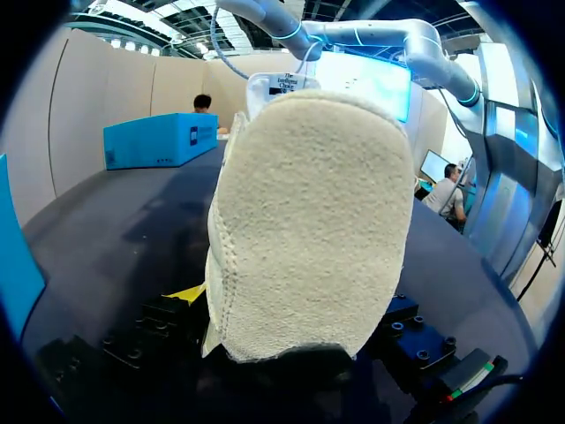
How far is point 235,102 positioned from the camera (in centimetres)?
211.7

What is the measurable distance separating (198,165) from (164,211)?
0.259m

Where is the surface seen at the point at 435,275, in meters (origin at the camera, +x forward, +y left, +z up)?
(0.155, -0.183, -0.069)

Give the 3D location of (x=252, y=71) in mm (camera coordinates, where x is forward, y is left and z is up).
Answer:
(1894, 363, 1909)

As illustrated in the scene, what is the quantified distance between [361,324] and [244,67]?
276.9cm

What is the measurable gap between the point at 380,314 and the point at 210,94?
2.871 metres

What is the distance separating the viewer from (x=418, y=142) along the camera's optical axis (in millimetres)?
1913

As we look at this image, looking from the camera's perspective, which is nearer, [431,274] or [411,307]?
[411,307]

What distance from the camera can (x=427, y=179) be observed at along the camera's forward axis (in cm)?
203.3

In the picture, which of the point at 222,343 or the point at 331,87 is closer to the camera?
the point at 222,343

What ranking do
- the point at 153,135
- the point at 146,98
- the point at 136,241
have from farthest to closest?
the point at 146,98, the point at 153,135, the point at 136,241

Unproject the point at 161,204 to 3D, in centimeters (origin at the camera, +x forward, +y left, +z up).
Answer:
(23.6, 17.5, 1.7)

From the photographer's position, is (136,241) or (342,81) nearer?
(136,241)

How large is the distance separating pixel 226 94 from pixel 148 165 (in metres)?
2.291

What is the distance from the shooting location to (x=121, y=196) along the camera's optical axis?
24.4cm

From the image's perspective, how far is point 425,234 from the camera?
240 millimetres

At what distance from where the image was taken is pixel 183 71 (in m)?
1.696

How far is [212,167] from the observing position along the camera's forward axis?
431 millimetres

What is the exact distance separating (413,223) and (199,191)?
37.6 centimetres

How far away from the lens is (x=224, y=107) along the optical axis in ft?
7.069

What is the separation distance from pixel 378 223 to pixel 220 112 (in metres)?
2.713

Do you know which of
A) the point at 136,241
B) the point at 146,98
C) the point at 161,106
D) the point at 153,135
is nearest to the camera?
the point at 136,241

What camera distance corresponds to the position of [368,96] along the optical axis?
1479mm
